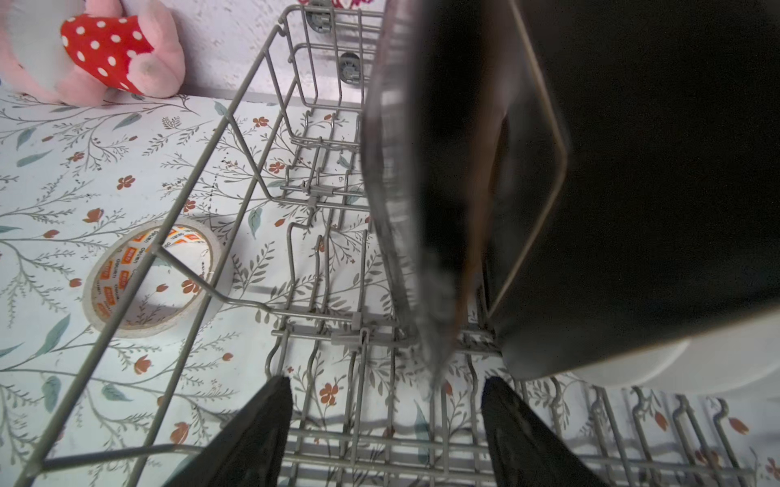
Question: The gripper must shift which way to line up with the dish rack at <350, 27>, left or right? Tell me briefly.
Answer: To bring the tool in line with the dish rack at <350, 27>, nudge it left.

Question: Along the approach axis only, how far from the fingertips to the dish rack at <350, 27>? Use cm. Tell me briefly.
Answer: The axial distance from the jaws to the dish rack at <350, 27> is 30.8 centimeters.

